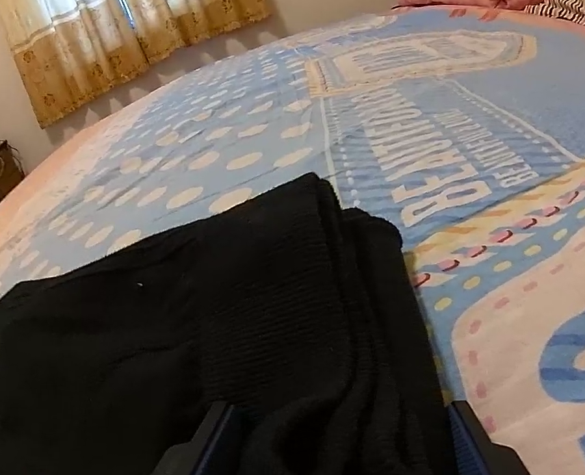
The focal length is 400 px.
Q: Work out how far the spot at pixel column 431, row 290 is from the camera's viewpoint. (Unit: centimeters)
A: Roughly 14.3 centimeters.
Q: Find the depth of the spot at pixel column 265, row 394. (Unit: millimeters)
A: It's 108 millimeters away.
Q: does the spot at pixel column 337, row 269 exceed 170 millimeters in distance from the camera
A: No.
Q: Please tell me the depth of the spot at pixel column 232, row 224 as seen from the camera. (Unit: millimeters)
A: Its depth is about 150 millimeters.
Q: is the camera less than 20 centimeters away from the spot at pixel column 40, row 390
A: Yes.
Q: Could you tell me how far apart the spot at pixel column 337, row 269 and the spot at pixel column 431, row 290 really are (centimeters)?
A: My estimate is 4.2 centimeters.
